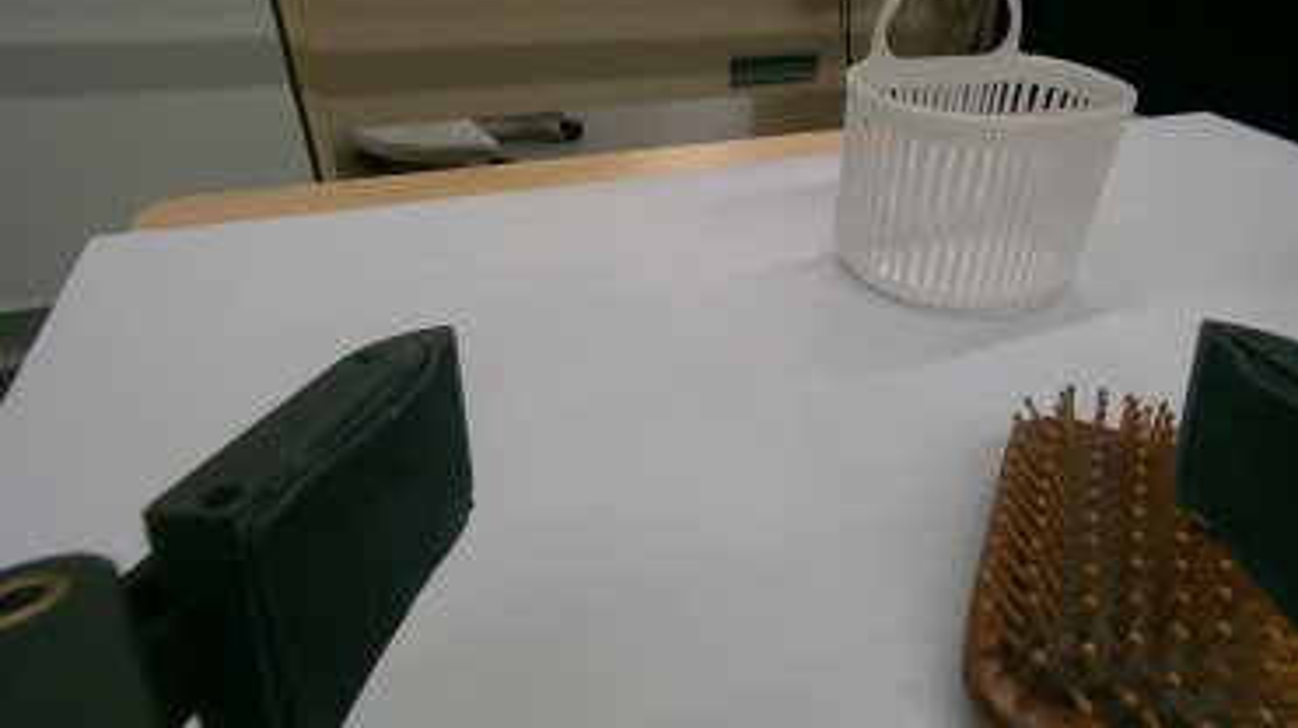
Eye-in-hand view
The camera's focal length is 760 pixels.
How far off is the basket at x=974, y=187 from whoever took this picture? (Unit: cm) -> 31.4
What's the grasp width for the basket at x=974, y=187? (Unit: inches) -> 4.7
